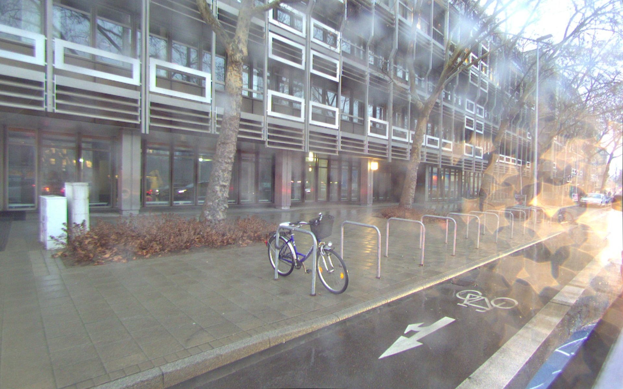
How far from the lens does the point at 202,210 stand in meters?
8.49

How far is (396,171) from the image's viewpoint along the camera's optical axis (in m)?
28.9

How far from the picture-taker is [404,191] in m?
15.5

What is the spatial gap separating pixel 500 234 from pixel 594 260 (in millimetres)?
3929

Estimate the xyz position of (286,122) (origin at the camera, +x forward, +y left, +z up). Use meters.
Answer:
(15.11, 0.99, 3.08)

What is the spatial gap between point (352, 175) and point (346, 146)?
8.69m

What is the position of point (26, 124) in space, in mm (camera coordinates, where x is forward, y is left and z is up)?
(11944, 10431, 2373)

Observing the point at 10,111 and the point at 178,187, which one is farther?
the point at 178,187

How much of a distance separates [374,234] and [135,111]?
8.70 meters

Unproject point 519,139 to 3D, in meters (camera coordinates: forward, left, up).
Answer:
(41.41, -27.30, 6.32)

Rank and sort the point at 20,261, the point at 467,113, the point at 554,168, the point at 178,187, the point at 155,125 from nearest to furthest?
the point at 20,261, the point at 155,125, the point at 178,187, the point at 467,113, the point at 554,168

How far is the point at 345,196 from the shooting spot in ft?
94.1

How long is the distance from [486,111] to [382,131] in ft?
69.2

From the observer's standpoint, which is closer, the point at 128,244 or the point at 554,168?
the point at 128,244

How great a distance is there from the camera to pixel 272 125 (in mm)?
14847

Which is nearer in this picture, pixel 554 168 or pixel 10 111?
pixel 10 111

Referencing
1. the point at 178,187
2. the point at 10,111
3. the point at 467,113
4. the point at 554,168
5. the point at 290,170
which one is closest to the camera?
the point at 10,111

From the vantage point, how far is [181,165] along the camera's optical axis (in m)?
27.3

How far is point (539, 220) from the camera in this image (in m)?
15.2

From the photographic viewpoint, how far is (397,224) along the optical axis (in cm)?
1263

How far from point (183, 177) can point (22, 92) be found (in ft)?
57.3

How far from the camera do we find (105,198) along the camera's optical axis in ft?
45.6

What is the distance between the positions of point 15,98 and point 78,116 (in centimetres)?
154
